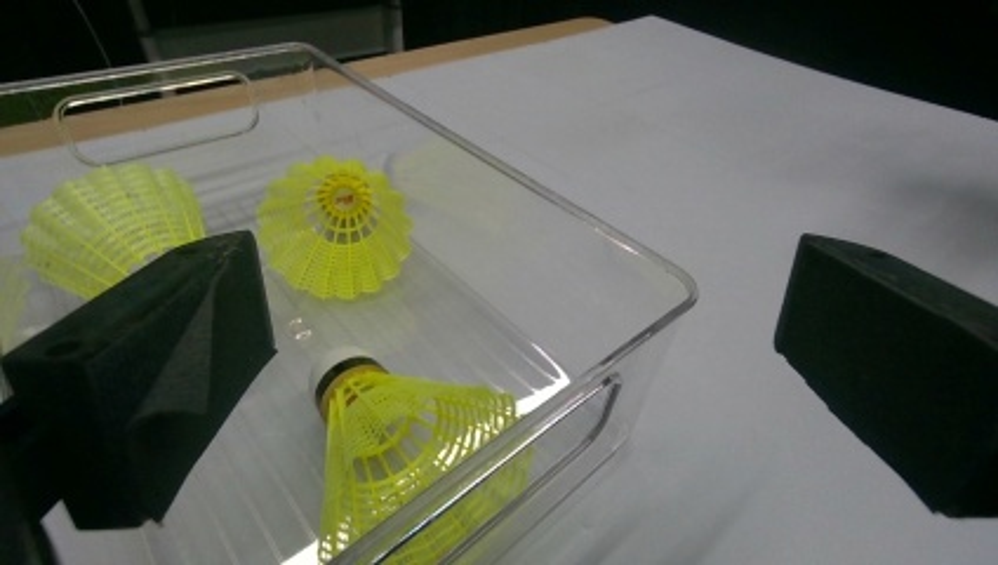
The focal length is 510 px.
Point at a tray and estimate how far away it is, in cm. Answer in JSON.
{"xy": [530, 304], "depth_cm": 22.0}
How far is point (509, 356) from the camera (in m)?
0.222
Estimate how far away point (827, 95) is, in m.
0.511
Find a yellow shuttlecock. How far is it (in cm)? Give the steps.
Location: (330, 215)
Edges: (260, 227), (410, 227)
Span in pixels = 410 - 260 = 150 px
Physical span ~ 6.6 cm
Depth = focal length * physical span / span in pixels = 510 * 6.6 / 150 = 22.4 cm
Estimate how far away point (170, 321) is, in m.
0.063
